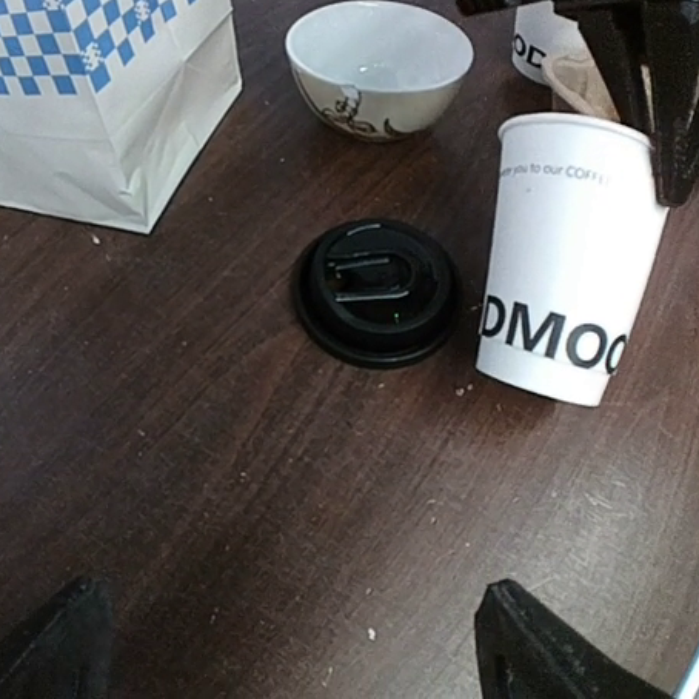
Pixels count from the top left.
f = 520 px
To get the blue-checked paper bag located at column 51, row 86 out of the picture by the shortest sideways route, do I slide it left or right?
left

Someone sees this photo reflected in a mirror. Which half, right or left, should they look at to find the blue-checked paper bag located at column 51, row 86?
right

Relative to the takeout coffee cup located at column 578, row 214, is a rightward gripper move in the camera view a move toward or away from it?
toward

